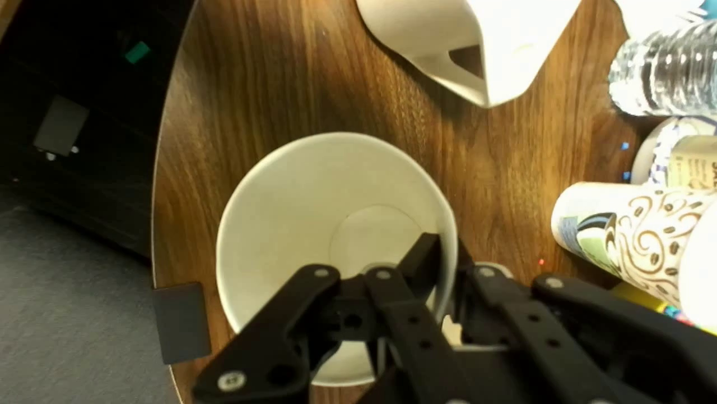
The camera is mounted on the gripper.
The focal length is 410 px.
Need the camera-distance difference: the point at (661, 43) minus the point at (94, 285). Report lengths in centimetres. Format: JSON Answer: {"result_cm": -58.4}
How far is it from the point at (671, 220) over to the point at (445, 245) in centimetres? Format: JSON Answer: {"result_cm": 19.3}
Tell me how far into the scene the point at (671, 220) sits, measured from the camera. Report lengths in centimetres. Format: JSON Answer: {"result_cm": 25.8}
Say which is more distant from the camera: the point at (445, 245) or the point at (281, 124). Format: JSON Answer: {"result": "point at (281, 124)"}
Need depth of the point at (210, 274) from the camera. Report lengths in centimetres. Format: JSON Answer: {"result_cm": 25.6}
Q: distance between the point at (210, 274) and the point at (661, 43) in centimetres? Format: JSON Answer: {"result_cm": 35.6}
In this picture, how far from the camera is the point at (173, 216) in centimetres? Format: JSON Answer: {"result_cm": 24.0}
